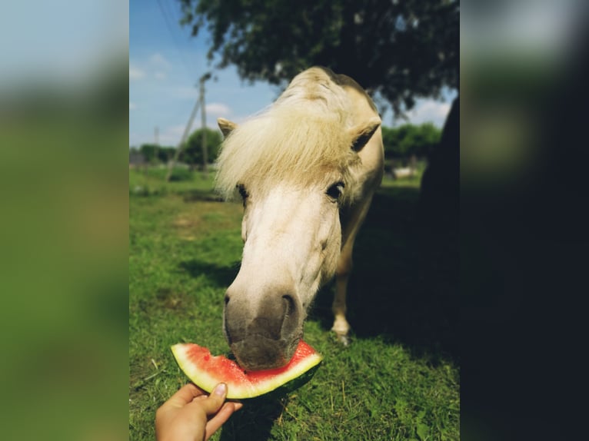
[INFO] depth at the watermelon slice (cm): 69.1
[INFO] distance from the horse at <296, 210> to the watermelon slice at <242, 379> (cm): 33.0
